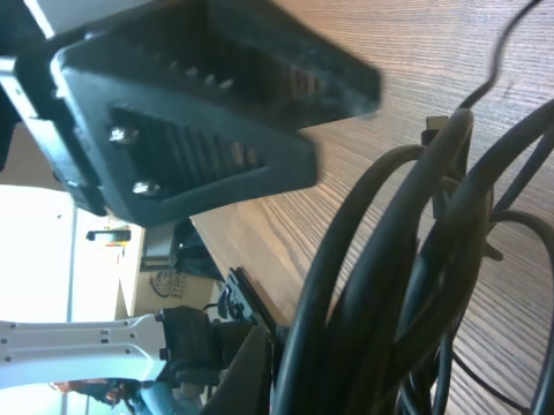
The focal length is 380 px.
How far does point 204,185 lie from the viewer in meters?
0.12

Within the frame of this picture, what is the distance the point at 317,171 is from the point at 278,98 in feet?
0.21

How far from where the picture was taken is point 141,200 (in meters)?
0.13

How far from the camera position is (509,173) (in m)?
0.26

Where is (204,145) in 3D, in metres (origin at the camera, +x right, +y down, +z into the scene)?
(-0.022, -0.019, 0.113)

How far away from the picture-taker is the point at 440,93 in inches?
12.33

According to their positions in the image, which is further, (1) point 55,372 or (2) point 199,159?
(1) point 55,372

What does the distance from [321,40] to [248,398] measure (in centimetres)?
11.6

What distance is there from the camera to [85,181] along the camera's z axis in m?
0.13

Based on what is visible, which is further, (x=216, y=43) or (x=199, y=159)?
(x=216, y=43)

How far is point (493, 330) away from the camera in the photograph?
0.870ft

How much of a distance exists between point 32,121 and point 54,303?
2.95m

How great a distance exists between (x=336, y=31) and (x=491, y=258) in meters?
0.31

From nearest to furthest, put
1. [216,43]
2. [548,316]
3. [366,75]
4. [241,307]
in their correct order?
1. [366,75]
2. [216,43]
3. [548,316]
4. [241,307]

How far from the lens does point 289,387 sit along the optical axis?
0.06m

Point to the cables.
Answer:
[418,241]

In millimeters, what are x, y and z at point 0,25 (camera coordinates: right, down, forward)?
(-122, -80, 163)

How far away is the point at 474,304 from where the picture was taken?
0.28 meters
